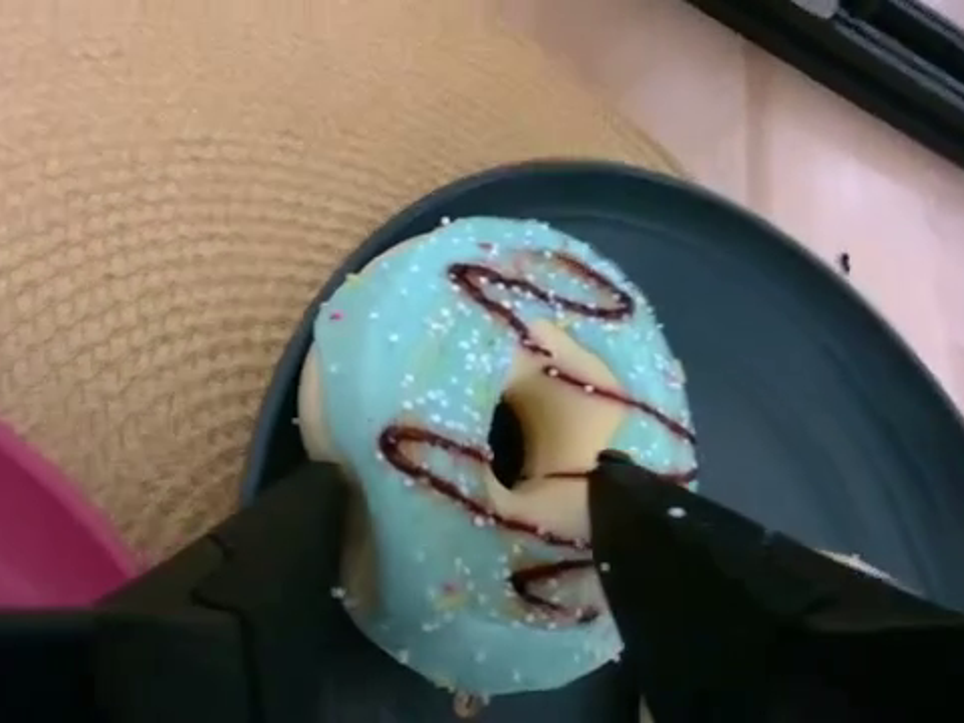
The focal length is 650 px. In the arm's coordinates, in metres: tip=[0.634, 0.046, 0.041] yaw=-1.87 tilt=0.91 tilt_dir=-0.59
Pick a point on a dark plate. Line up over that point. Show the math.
Dark plate: at (838, 450)
Spot straight below the gripper: (465, 474)
Gap right in the image ~ 0.126 m
Gap up in the image ~ 0.029 m
Image right, in the arm's axes = (cos(yaw), sin(yaw)) = (cos(-1.87), sin(-1.87)) = (-0.295, -0.956)
Image up, in the arm's axes = (-sin(yaw), cos(yaw)) = (0.956, -0.295)
Move = gap right * image right + gap up * image up = 0.126 * (-0.295, -0.956) + 0.029 * (0.956, -0.295) = (-0.009, -0.129) m
Target = tip + move = (0.634, 0.046) + (-0.009, -0.129) = (0.625, -0.083) m
Distance to move = sqrt((-0.009)**2 + (-0.129)**2) = 0.129 m
Already lined up (within 0.02 m)? 0.129 >= 0.02, so no
